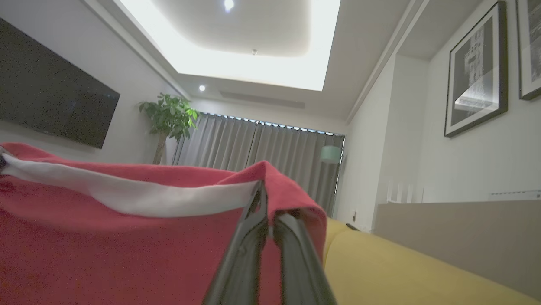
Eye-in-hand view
* **farther from viewpoint the wall screen seen at [47, 95] vs the plant seen at [168, 117]:** the plant
* **estimated depth of the yellow sofa seen at [403, 273]:** 1.6 ft
* **the spot at [301, 136] distance from lens:** 12.7 ft
* **depth reading for the spot at [429, 138]:** 5.1 ft
* **depth gap the spot at [275, 96] vs the spot at [478, 14]:** 7.6 ft
* **the spot at [502, 264] distance to camera:** 1.7 ft
* **camera range to the spot at [94, 146]:** 7.7 ft
* **the spot at [493, 121] depth value:** 3.3 ft
